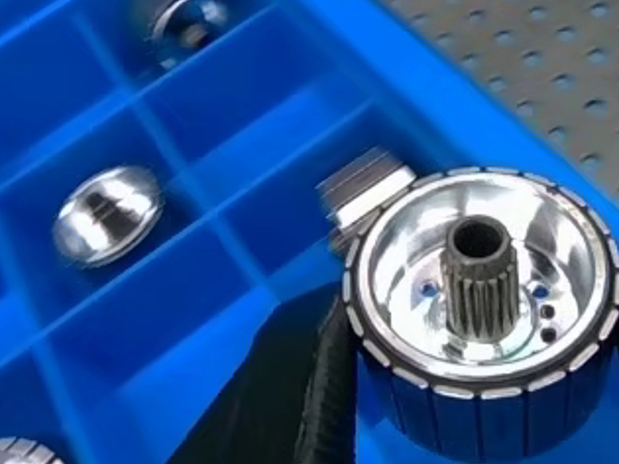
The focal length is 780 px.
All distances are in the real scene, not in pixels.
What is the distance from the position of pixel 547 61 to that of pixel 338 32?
0.304ft

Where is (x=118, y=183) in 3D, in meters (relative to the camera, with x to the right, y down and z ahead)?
(-0.057, -0.015, 0.244)

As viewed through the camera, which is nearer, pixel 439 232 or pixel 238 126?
pixel 439 232

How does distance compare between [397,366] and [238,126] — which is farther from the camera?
[238,126]

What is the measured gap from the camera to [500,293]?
9.4cm

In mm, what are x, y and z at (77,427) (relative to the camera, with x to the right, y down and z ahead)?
(-56, 48, 200)

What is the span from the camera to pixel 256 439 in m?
0.072

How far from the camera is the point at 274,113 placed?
0.278m

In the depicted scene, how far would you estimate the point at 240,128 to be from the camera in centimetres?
27.2

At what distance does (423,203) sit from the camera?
0.109m

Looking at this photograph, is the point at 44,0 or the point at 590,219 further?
the point at 44,0

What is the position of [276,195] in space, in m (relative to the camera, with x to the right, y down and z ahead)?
(-0.009, -0.010, 0.220)

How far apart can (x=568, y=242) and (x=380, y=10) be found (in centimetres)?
14.2

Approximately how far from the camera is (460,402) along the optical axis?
9.1 centimetres

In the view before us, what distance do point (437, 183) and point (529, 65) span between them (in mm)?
182

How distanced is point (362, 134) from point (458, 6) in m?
0.103

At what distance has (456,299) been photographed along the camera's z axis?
0.315 ft

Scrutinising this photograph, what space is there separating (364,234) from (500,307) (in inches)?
0.85

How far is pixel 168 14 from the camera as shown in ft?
0.889

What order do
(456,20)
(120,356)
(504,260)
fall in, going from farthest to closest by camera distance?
(456,20)
(120,356)
(504,260)

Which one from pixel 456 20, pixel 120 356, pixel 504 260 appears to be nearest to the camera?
pixel 504 260

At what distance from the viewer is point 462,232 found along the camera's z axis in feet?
0.322
